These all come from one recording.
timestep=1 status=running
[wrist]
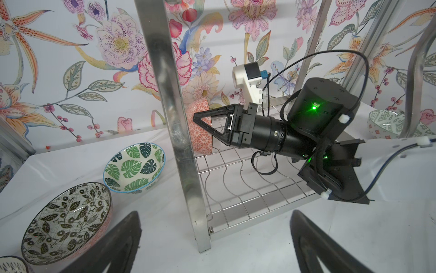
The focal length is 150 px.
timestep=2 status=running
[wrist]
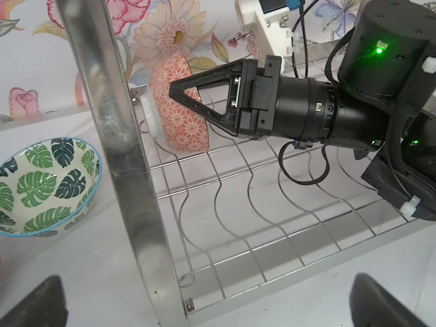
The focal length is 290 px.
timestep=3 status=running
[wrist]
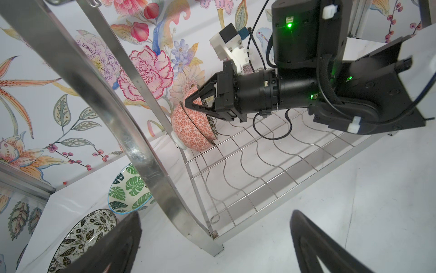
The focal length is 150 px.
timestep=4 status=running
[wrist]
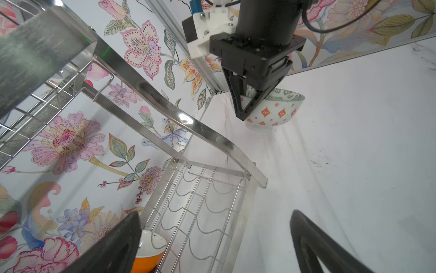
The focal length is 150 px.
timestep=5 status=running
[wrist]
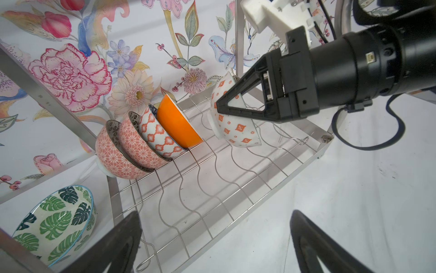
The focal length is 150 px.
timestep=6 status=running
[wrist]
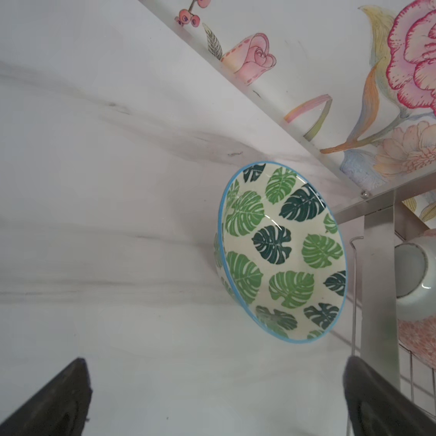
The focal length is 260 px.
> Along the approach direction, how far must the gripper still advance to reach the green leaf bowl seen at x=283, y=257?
Around 14 centimetres.
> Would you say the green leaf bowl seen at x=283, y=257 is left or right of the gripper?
Right.
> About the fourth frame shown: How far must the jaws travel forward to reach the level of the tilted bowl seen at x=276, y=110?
Around 12 centimetres.
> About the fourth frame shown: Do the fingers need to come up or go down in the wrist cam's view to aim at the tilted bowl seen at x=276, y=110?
Up.
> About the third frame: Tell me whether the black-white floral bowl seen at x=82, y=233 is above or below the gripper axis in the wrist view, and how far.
Down 20 centimetres.
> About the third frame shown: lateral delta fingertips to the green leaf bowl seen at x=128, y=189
Left 20 centimetres.
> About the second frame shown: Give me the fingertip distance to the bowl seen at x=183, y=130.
Around 21 centimetres.
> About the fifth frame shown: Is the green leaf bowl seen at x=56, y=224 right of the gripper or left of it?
Left.
